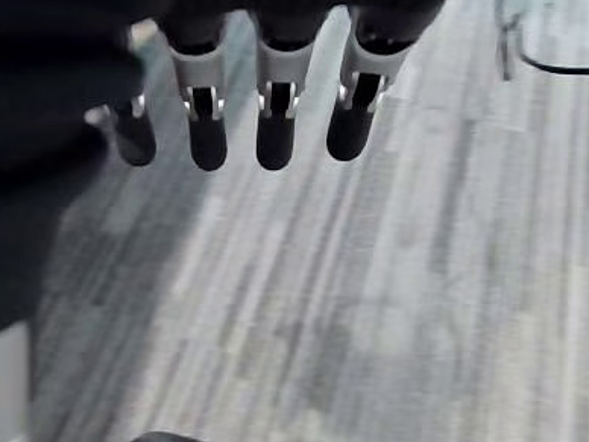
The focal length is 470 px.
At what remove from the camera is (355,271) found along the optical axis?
637 millimetres

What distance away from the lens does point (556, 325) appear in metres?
0.617

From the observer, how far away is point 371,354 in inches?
22.89

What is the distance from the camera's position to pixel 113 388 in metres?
0.547

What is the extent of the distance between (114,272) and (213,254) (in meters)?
0.133

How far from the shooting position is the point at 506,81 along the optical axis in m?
0.822

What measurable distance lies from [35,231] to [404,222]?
633 millimetres

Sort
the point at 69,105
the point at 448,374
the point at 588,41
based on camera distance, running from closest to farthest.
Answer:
1. the point at 69,105
2. the point at 448,374
3. the point at 588,41

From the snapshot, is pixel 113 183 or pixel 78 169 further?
pixel 113 183

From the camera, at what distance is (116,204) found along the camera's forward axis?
0.672m

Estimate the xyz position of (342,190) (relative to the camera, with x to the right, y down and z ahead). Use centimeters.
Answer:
(6.8, -4.2, 69.9)

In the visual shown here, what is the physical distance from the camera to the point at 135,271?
622 mm

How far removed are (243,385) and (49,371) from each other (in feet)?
0.781

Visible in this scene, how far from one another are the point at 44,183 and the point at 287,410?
0.526 m

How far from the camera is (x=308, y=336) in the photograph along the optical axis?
1.931 feet

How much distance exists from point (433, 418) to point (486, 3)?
2.425ft

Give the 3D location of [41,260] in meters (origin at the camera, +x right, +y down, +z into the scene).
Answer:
(-0.044, 0.007, 0.081)

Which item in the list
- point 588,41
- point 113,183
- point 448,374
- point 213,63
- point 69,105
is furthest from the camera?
point 588,41

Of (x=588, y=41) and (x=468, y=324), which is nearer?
(x=468, y=324)

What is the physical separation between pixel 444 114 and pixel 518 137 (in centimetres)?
11.6

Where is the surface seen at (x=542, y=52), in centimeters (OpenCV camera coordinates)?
(41.8, -28.2, 86.2)

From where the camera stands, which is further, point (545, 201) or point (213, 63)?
point (545, 201)

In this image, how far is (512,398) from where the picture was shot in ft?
1.856
